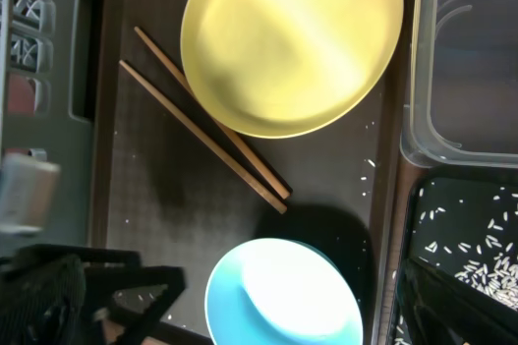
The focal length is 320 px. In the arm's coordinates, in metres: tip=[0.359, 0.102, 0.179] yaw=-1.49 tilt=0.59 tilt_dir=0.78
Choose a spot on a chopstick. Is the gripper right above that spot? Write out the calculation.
Chopstick: at (264, 193)
Where the gripper would land: (325, 211)
Offset right in the picture ≈ -0.052 m
Offset up in the picture ≈ 0.014 m
Picture right, in the arm's axes = (cos(yaw), sin(yaw)) = (cos(-1.49), sin(-1.49)) = (0.081, -0.997)
Picture up, in the arm's axes = (-sin(yaw), cos(yaw)) = (0.997, 0.081)
Move = offset right × picture right + offset up × picture up = -0.052 × (0.081, -0.997) + 0.014 × (0.997, 0.081) = (0.010, 0.053) m
Target = tip + move = (0.359, 0.102) + (0.010, 0.053) = (0.369, 0.155) m
Length of the move = √(0.010² + 0.053²) = 0.054 m
Lined up (within 0.02 m)? 0.054 ≥ 0.02, so no
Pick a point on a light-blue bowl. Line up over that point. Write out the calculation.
Light-blue bowl: at (280, 300)
Where the gripper would land: (325, 211)
Offset right in the picture ≈ -0.038 m
Offset up in the picture ≈ -0.079 m
Picture right, in the arm's axes = (cos(yaw), sin(yaw)) = (cos(-1.49), sin(-1.49)) = (0.081, -0.997)
Picture up, in the arm's axes = (-sin(yaw), cos(yaw)) = (0.997, 0.081)
Move = offset right × picture right + offset up × picture up = -0.038 × (0.081, -0.997) + (-0.079) × (0.997, 0.081) = (-0.082, 0.031) m
Target = tip + move = (0.359, 0.102) + (-0.082, 0.031) = (0.277, 0.133) m
Length of the move = √((-0.082)² + 0.031²) = 0.088 m
Lined up before the move (within 0.02 m)? 0.088 ≥ 0.02, so no
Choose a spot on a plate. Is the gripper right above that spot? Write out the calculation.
Plate: at (286, 50)
Where the gripper would land: (325, 211)
Offset right in the picture ≈ -0.034 m
Offset up in the picture ≈ 0.138 m
Picture right, in the arm's axes = (cos(yaw), sin(yaw)) = (cos(-1.49), sin(-1.49)) = (0.081, -0.997)
Picture up, in the arm's axes = (-sin(yaw), cos(yaw)) = (0.997, 0.081)
Move = offset right × picture right + offset up × picture up = -0.034 × (0.081, -0.997) + 0.138 × (0.997, 0.081) = (0.135, 0.045) m
Target = tip + move = (0.359, 0.102) + (0.135, 0.045) = (0.494, 0.147) m
Length of the move = √(0.135² + 0.045²) = 0.142 m
Lined up (within 0.02 m)? 0.142 ≥ 0.02, so no
